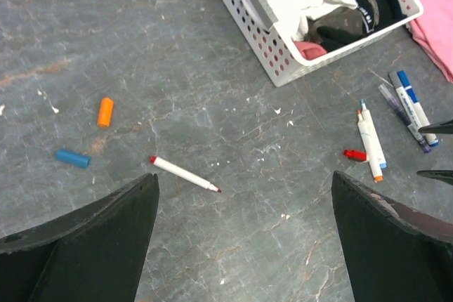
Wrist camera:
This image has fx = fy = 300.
Prompt: Looking down the gripper's axis, how far ahead of the tips is the purple pen at (390, 99) in millimetres? Roughly is fine.
Response: 294 mm

Prompt: What's the straight-line gap from fingertip to the red-ended white pen at (156, 161) in millimetres? Roughly is fine.
Response: 208 mm

Prompt: What's the lateral misalignment of the purple pen at (390, 99) relative to the jaws in millimetres? Roughly is fine.
Response: 245 mm right

